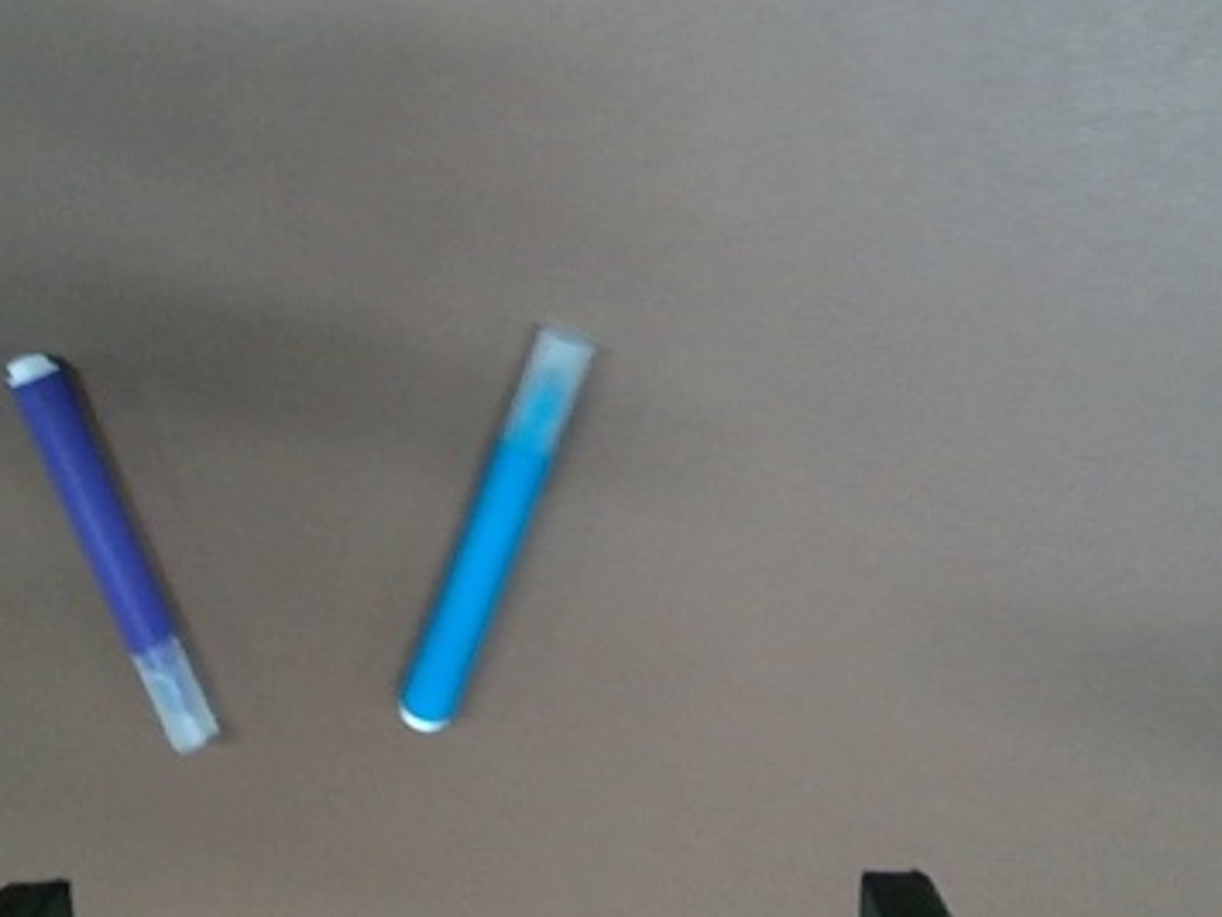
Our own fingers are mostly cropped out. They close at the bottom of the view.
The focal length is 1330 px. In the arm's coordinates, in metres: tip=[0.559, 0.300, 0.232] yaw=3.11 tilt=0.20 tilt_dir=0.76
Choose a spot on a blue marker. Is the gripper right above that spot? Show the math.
Blue marker: at (561, 355)
Going straight down, the gripper lands at: (624, 415)
Offset right in the picture ≈ -0.018 m
Offset up in the picture ≈ 0.017 m
Picture right, in the arm's axes = (cos(yaw), sin(yaw)) = (cos(3.11), sin(3.11)) = (-1.000, 0.032)
Picture up, in the arm's axes = (-sin(yaw), cos(yaw)) = (-0.032, -1.000)
Move = offset right × picture right + offset up × picture up = -0.018 × (-1.000, 0.032) + 0.017 × (-0.032, -1.000) = (0.017, -0.018) m
Goal = tip + move = (0.559, 0.300) + (0.017, -0.018) = (0.576, 0.282) m
Distance to move = √(0.017² + (-0.018)²) = 0.025 m
Lined up (within 0.02 m)? 0.025 ≥ 0.02, so no
